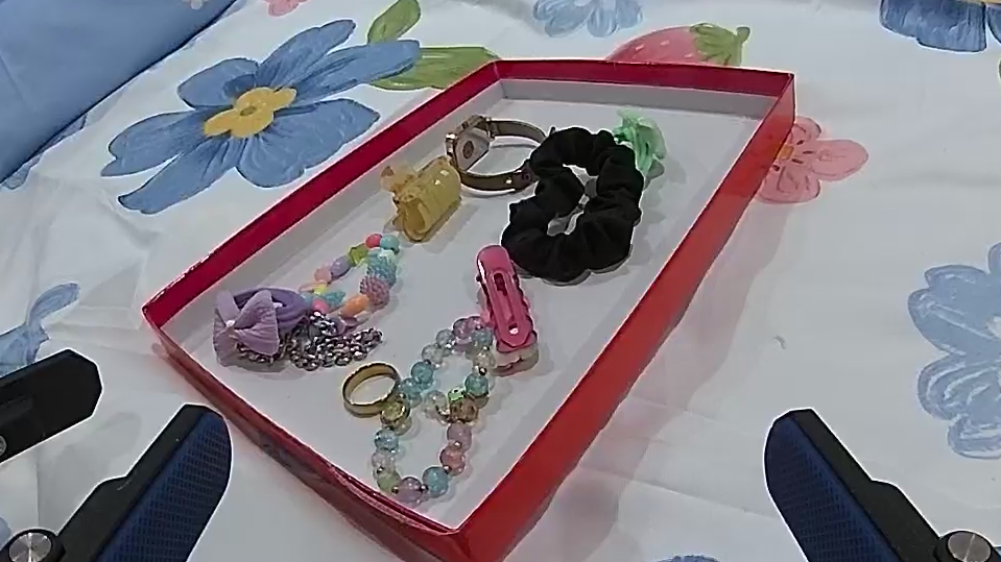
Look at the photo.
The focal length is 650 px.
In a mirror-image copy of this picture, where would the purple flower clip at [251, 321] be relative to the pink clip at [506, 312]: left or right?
Right

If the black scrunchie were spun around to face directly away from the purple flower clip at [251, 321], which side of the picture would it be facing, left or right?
Right

